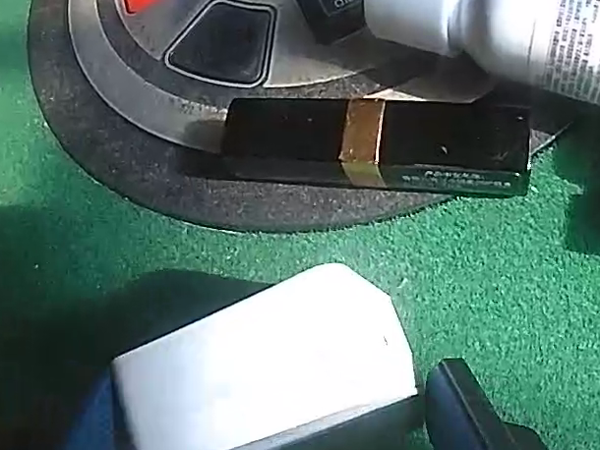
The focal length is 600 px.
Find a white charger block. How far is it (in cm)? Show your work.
Position in the image: (306, 355)
Edge pixels: (234, 304), (288, 443)
Size in the image = √((288 - 234)² + (443 - 304)²) = 149 px
Real size ≈ 2.5 cm
Depth = focal length · real size / size in the image = 600 · 2.5 / 149 = 10.1 cm
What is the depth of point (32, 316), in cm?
17.2
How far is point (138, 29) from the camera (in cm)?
19.3
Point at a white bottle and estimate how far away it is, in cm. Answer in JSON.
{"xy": [584, 27], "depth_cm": 10.9}
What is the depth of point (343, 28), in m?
0.165
